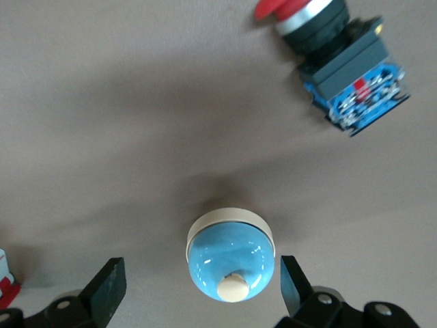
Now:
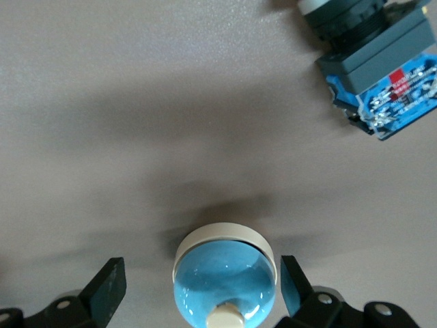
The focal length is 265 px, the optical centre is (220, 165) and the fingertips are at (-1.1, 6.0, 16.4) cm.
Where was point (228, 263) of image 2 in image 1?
[233, 241]
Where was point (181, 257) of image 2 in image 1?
[193, 238]
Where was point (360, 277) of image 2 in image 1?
[345, 249]
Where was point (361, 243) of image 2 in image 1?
[343, 220]
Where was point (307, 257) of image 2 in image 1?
[298, 234]
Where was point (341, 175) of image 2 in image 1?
[322, 163]
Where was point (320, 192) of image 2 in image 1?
[306, 179]
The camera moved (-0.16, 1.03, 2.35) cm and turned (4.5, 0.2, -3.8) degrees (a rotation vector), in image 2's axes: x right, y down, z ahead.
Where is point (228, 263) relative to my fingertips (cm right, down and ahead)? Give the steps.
Match in image 1: (233, 241)
Lens distortion: small
With the camera's turn undone = (233, 241) rotated by (-4.5, -0.2, 3.8) degrees = (227, 265)
Parallax in y = 265 - 263 = 2 px, too small to triangulate
Depth ~ 13.7 cm
Right of the camera = (x - centre x) * depth / focal length = (228 - 220) * 13.7 / 265 = 0.4 cm
Down from the camera = (y - centre y) * depth / focal length = (263 - 165) * 13.7 / 265 = 5.1 cm
Offset = (right, down, depth) - fingertips = (0.4, 5.1, 13.7) - (-1.1, 6.0, 16.4) = (1.5, -0.9, -2.7) cm
Would the fingertips close on that exact spot? maybe
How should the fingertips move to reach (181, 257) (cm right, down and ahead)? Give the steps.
Match in image 1: (193, 238)
Lens distortion: small
With the camera's turn undone = (193, 238) rotated by (-4.5, -0.2, 3.8) degrees = (186, 259)
Parallax in x = 186 - 181 = 5 px, too small to triangulate
Depth ~ 14.9 cm
Right of the camera = (x - centre x) * depth / focal length = (181 - 220) * 14.9 / 265 = -2.2 cm
Down from the camera = (y - centre y) * depth / focal length = (257 - 165) * 14.9 / 265 = 5.2 cm
Offset = (right, down, depth) - fingertips = (-2.2, 5.2, 14.9) - (-1.1, 6.0, 16.4) = (-1.1, -0.8, -1.5) cm
Would the fingertips close on that exact spot? yes
